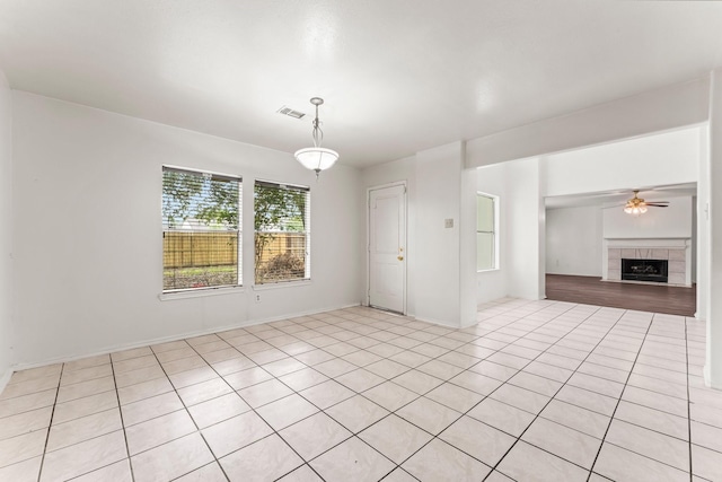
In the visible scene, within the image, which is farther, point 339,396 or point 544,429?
point 339,396

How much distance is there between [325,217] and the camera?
559 cm

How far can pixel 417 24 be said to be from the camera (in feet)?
6.89

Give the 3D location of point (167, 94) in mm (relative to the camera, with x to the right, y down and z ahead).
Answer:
(-1948, -1477, 3082)

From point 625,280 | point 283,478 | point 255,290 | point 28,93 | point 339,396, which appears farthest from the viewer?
point 625,280

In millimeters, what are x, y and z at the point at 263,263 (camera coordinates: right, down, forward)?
(-1543, 357, 4840)

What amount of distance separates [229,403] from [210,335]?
2.00 m

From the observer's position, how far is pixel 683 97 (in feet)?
9.47

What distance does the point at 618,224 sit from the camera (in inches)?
383

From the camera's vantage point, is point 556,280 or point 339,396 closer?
point 339,396

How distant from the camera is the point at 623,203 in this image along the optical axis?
32.0ft

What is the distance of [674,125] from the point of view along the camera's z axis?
2.95m

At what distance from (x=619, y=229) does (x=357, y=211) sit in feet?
29.6

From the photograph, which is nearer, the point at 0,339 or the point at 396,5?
the point at 396,5

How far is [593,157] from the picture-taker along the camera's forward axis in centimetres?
675

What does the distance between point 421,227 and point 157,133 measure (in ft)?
12.9

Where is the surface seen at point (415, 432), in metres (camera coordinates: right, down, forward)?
(0.37, 1.30, 2.07)

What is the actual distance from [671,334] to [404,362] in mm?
3857

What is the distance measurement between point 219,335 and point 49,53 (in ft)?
10.9

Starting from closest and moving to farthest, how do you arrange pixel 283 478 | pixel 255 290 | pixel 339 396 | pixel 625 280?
pixel 283 478 → pixel 339 396 → pixel 255 290 → pixel 625 280

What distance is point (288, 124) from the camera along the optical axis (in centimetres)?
383

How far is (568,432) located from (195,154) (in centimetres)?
485

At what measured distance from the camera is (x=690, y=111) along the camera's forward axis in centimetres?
286
